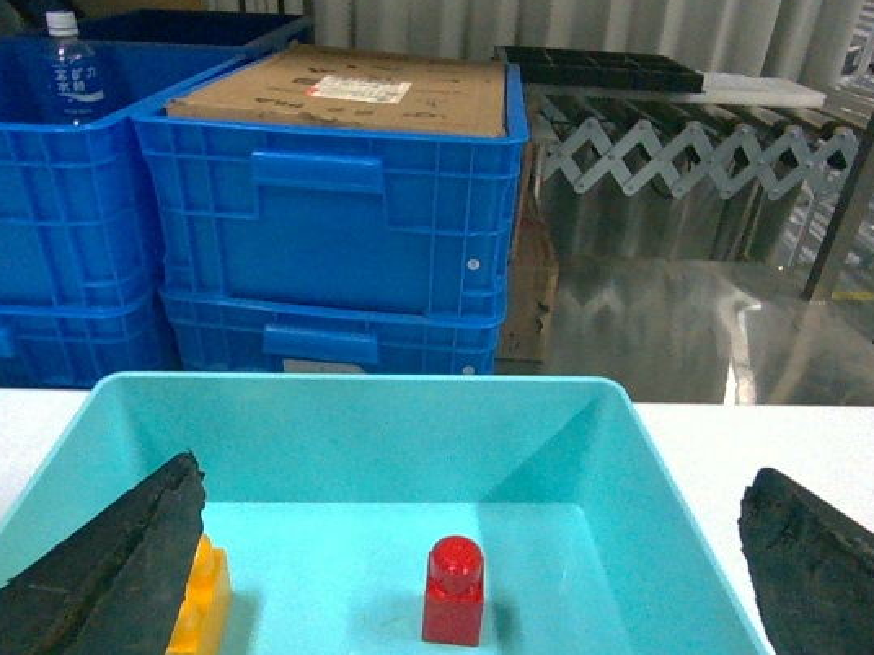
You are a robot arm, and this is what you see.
If a robot correctly reported which side of the red block @ [452, 592] the yellow-orange brick @ [194, 629] is on, what did it report, left or right?
Answer: left
In a Ken Burns effect going from the yellow-orange brick @ [194, 629] to the red block @ [452, 592], does the view drift right or left?
Answer: right
